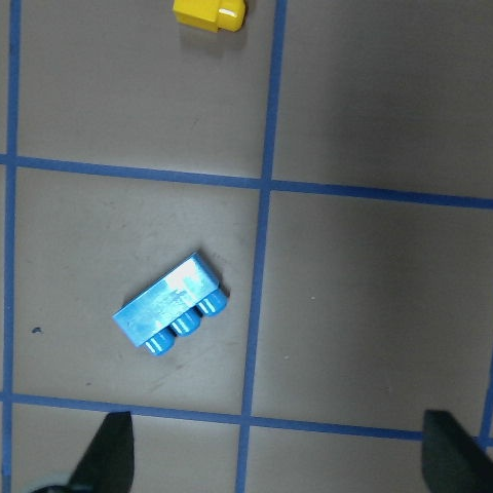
Turn the image upside down: which of the yellow block located at (x=213, y=15) or the blue block located at (x=169, y=308) would now appear lower? the yellow block
Zoomed in at the bottom of this image and scrolling up, which of the yellow block located at (x=213, y=15) or the blue block located at (x=169, y=308) comes into view first? the blue block
Would the blue block located at (x=169, y=308) be cut away before the middle if you cropped the photo bit by bit from its left side? yes
